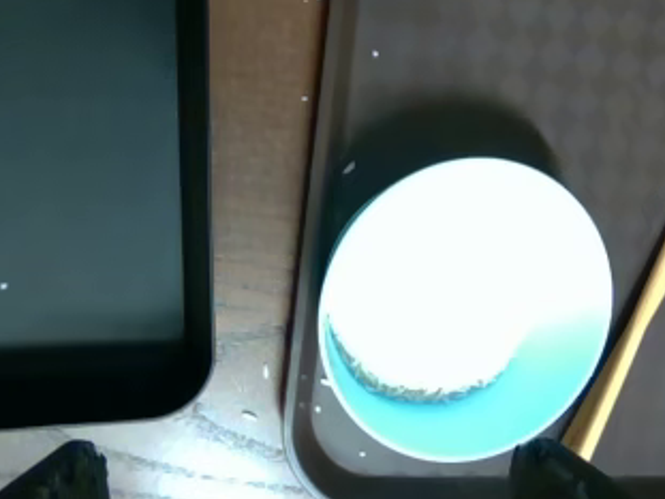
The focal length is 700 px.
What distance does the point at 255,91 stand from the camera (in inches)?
11.09

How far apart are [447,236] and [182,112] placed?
121mm

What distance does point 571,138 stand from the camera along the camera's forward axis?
0.32 metres

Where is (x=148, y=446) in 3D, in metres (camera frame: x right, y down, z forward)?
(-0.081, 0.086, 0.302)

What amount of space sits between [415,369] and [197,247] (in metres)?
0.11

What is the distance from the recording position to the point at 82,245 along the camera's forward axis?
0.905ft

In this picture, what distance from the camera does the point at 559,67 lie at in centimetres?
30.8

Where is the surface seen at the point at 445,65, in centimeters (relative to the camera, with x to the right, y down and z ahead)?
(4.8, -7.8, 29.6)

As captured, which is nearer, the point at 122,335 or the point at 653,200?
the point at 122,335

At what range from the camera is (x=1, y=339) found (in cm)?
27.6

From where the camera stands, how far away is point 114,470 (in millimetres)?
300

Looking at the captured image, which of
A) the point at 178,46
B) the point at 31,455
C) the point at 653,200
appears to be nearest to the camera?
the point at 178,46

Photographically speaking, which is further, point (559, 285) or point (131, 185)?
point (559, 285)

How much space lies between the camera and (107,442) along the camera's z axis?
0.976 feet

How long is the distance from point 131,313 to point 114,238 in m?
0.03

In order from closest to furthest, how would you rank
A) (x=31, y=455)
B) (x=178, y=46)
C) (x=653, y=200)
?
(x=178, y=46) < (x=31, y=455) < (x=653, y=200)

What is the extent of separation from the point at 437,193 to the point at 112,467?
0.597ft

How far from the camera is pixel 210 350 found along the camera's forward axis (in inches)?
10.42

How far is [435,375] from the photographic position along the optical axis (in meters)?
0.31

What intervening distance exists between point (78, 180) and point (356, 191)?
0.11 meters

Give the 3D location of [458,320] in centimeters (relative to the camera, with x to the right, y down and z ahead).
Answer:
(5.5, 3.1, 30.7)

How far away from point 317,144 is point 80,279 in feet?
0.36

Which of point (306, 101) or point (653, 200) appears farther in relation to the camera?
point (653, 200)
